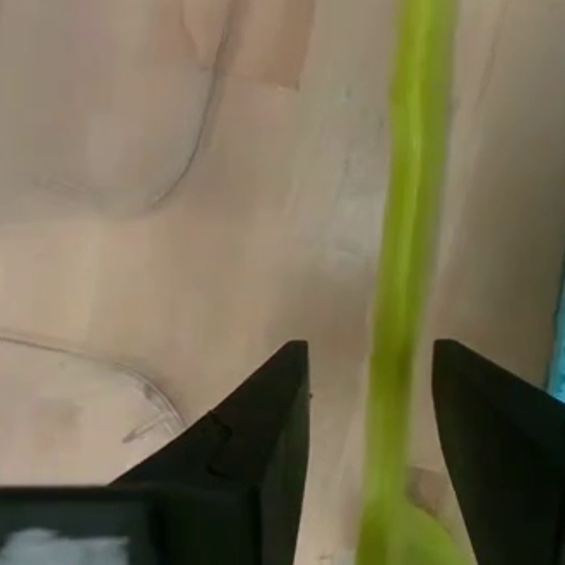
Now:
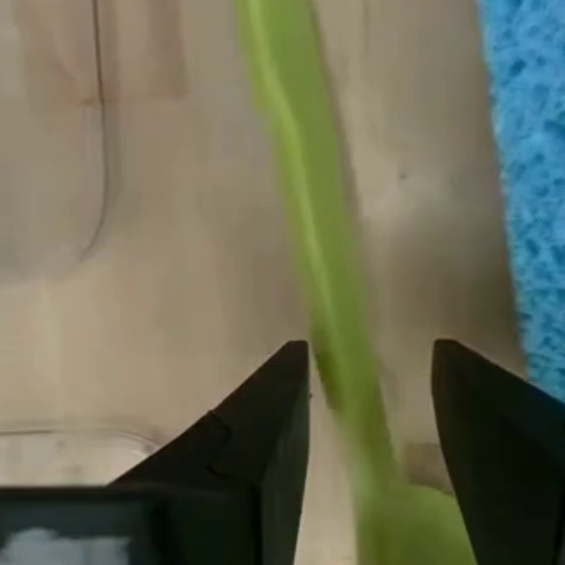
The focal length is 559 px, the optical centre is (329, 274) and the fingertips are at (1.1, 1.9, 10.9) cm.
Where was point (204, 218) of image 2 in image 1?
[280, 206]
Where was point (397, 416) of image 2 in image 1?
[413, 420]
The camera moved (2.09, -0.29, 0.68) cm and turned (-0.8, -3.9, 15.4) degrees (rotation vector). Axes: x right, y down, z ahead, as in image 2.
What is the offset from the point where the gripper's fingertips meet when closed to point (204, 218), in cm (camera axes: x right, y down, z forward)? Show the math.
Match in image 1: (280, 206)
Lens distortion: small
Corrected for the turn = (280, 206) rotated by (0.8, 3.9, -15.4) degrees = (300, 209)
Shift in x = 300 - 204 = 96 px
Pixels from centre = 300 - 329 = -29 px
Depth = (focal length * move right - pixels from centre * move ahead) / shift = (559 * 2.09 - (-29) * 0.68) / 96 = (1168.31 - (-19.72)) / 96 = 1188.03 / 96 = 12.4 cm
Right of the camera = (x - centre x) * depth / focal length = (204 - 329) * 12.4 / 559 = -2.8 cm
Down from the camera = (y - centre y) * depth / focal length = (218 - 274) * 12.4 / 559 = -1.2 cm
From the fingertips = (right, down, depth) - fingertips = (-2.8, -1.2, 12.4) - (1.1, 1.9, 10.9) = (-3.9, -3.1, 1.5) cm
Between the fingers? no
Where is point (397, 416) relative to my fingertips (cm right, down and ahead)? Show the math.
Match in image 1: (413, 420)
Lens distortion: small
Corrected for the turn = (413, 420) rotated by (0.8, 3.9, -15.4) degrees = (487, 381)
Shift in x = 487 - 397 = 90 px
Pixels from centre = 487 - 329 = 158 px
Depth = (focal length * move right - pixels from centre * move ahead) / shift = (559 * 2.09 - 158 * 0.68) / 90 = (1168.31 - 107.44) / 90 = 1060.87 / 90 = 11.8 cm
Right of the camera = (x - centre x) * depth / focal length = (397 - 329) * 11.8 / 559 = 1.4 cm
Down from the camera = (y - centre y) * depth / focal length = (416 - 274) * 11.8 / 559 = 3.0 cm
From the fingertips = (right, down, depth) - fingertips = (1.4, 3.0, 11.8) - (1.1, 1.9, 10.9) = (0.3, 1.1, 0.9) cm
Between the fingers? maybe
